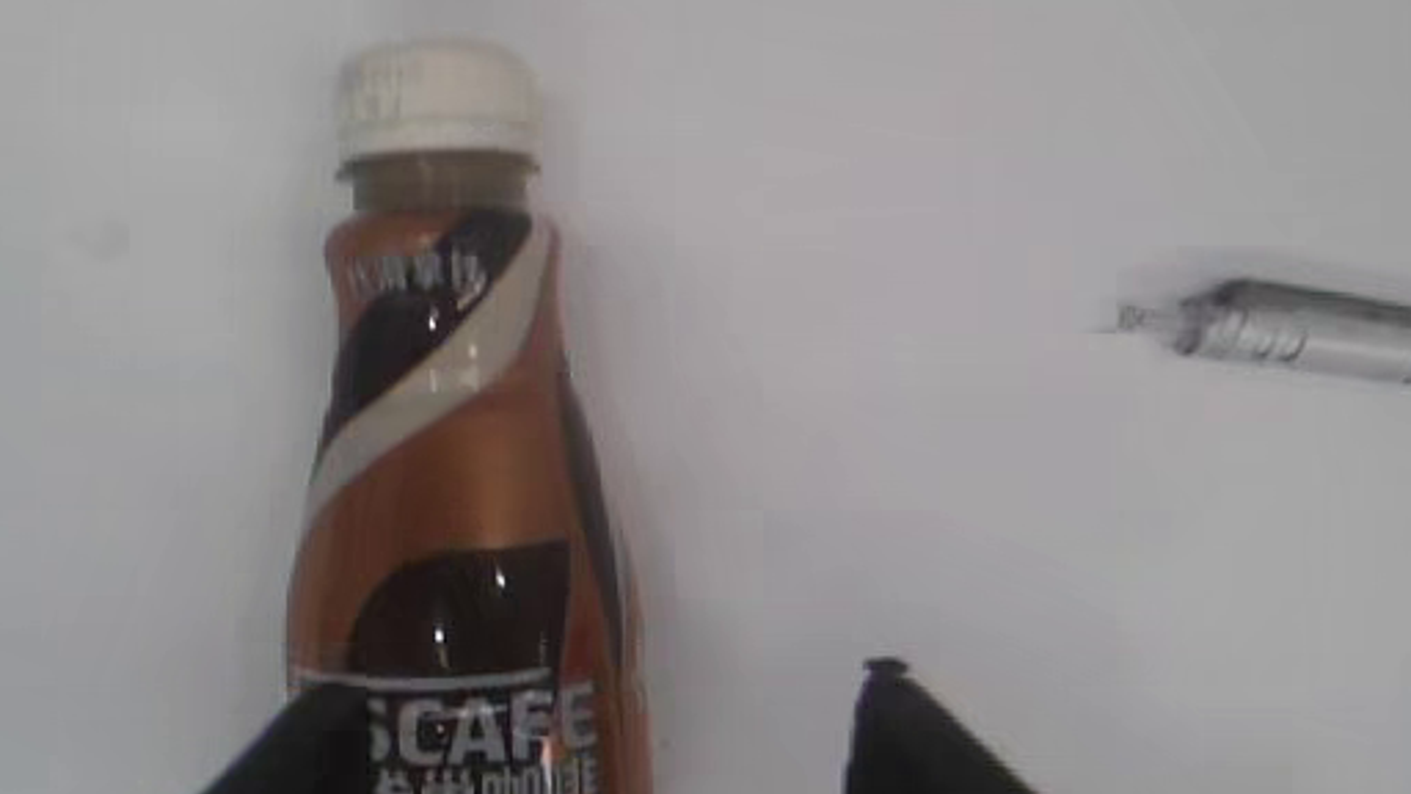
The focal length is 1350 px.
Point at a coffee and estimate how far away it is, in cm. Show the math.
Location: (472, 663)
Opposite edges: (289, 600), (621, 566)
Size in pixels = √((621 - 289)² + (600 - 566)²) = 334 px
Real size ≈ 5.1 cm
Depth = focal length × real size / size in pixels = 1350 × 5.1 / 334 = 20.6 cm
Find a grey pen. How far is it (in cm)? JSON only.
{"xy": [1304, 337], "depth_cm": 24.6}
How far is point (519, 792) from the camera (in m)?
0.20
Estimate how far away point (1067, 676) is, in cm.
25.8
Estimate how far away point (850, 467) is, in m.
0.25
